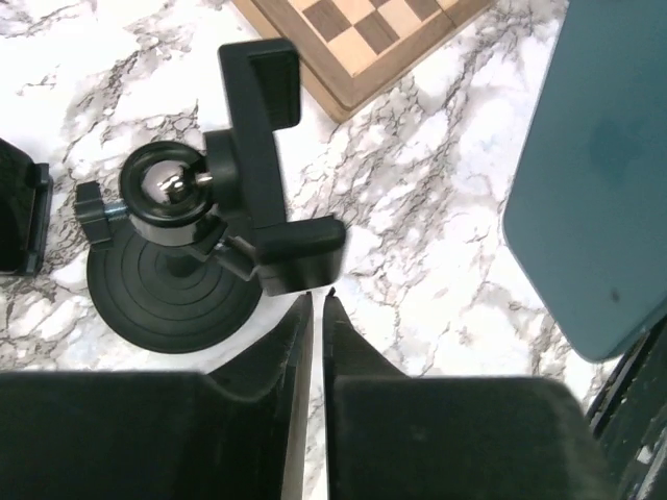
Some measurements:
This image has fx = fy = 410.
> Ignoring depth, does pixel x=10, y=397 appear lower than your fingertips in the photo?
Yes
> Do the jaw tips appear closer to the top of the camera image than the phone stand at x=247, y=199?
No
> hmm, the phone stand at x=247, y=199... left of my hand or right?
Left
